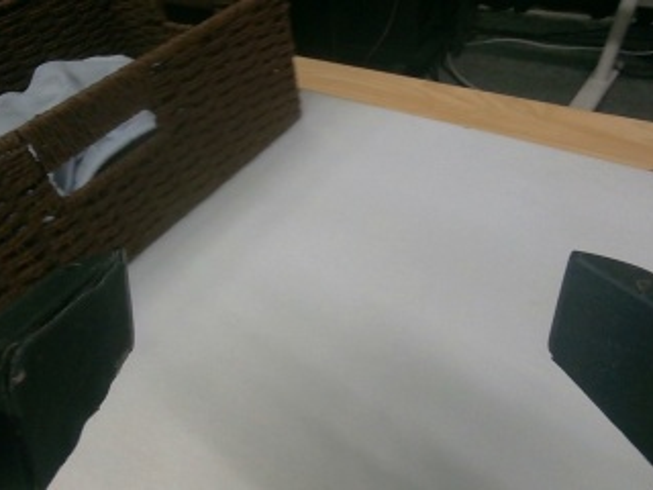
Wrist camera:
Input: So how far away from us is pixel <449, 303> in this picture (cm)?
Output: 26.6 cm.
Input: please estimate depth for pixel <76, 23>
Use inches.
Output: 17.7 in.
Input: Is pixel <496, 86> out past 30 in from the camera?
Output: Yes.
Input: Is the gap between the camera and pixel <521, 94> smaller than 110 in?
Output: Yes.
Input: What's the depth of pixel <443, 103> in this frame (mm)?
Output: 445 mm.
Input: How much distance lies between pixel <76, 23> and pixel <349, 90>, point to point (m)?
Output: 0.299 m.
